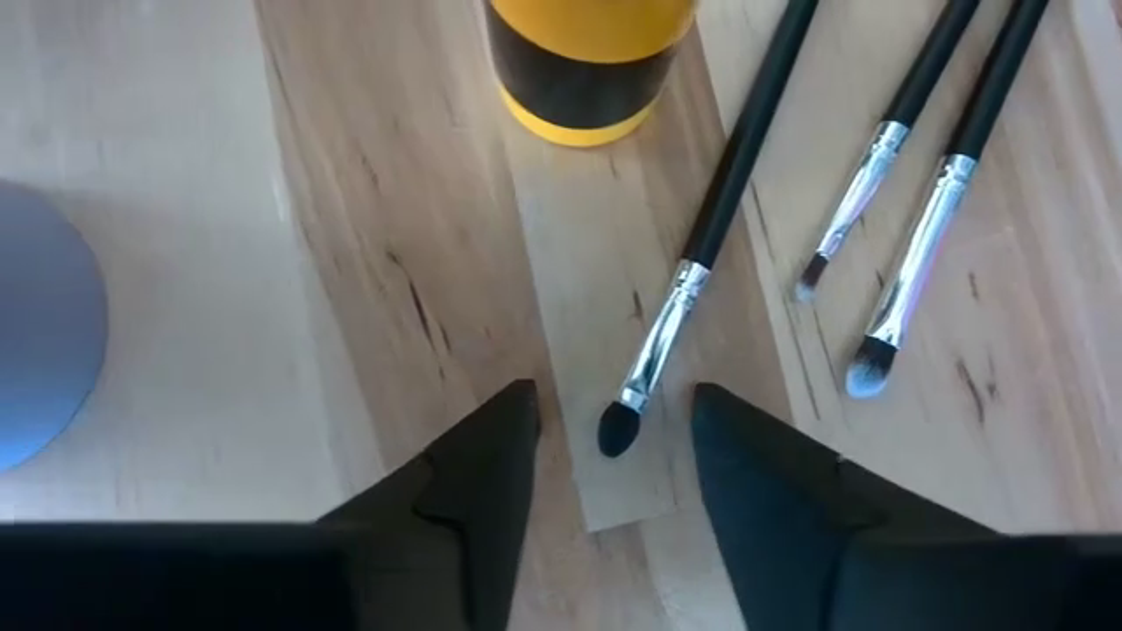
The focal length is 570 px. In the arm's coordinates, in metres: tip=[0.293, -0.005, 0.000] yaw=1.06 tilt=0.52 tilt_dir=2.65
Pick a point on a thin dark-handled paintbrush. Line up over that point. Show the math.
Thin dark-handled paintbrush: at (621, 418)
Spot straight below the gripper: (616, 419)
Gap right in the image ≈ 0.000 m
Gap up in the image ≈ 0.000 m
Image right, in the arm's axes = (cos(yaw), sin(yaw)) = (cos(1.06), sin(1.06)) = (0.489, 0.872)
Image up, in the arm's axes = (-sin(yaw), cos(yaw)) = (-0.872, 0.489)
Move = gap right * image right + gap up * image up = 0.000 * (0.489, 0.872) + 0.000 * (-0.872, 0.489) = (0.000, 0.000) m
Target = tip + move = (0.293, -0.005) + (0.000, 0.000) = (0.293, -0.005) m
Length of the move = sqrt(0.000^2 + 0.000^2) = 0.000 m
Already lined up (within 0.02 m)? 0.000 < 0.02, so yes
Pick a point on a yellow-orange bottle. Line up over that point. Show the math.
Yellow-orange bottle: at (582, 51)
Spot straight below the gripper: (616, 419)
Gap right in the image ≈ -0.008 m
Gap up in the image ≈ 0.048 m
Image right, in the arm's axes = (cos(yaw), sin(yaw)) = (cos(1.06), sin(1.06)) = (0.489, 0.872)
Image up, in the arm's axes = (-sin(yaw), cos(yaw)) = (-0.872, 0.489)
Move = gap right * image right + gap up * image up = -0.008 * (0.489, 0.872) + 0.048 * (-0.872, 0.489) = (-0.046, 0.016) m
Target = tip + move = (0.293, -0.005) + (-0.046, 0.016) = (0.247, 0.011) m
Length of the move = sqrt((-0.046)^2 + 0.016^2) = 0.049 m
Already lined up (within 0.02 m)? 0.049 >= 0.02, so no
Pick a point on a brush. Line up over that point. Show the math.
Brush: at (866, 375)
Spot straight below the gripper: (616, 419)
Gap right in the image ≈ 0.047 m
Gap up in the image ≈ 0.008 m
Image right, in the arm's axes = (cos(yaw), sin(yaw)) = (cos(1.06), sin(1.06)) = (0.489, 0.872)
Image up, in the arm's axes = (-sin(yaw), cos(yaw)) = (-0.872, 0.489)
Move = gap right * image right + gap up * image up = 0.047 * (0.489, 0.872) + 0.008 * (-0.872, 0.489) = (0.016, 0.045) m
Target = tip + move = (0.293, -0.005) + (0.016, 0.045) = (0.309, 0.040) m
Length of the move = sqrt(0.016^2 + 0.045^2) = 0.048 m
Already lined up (within 0.02 m)? 0.048 >= 0.02, so no
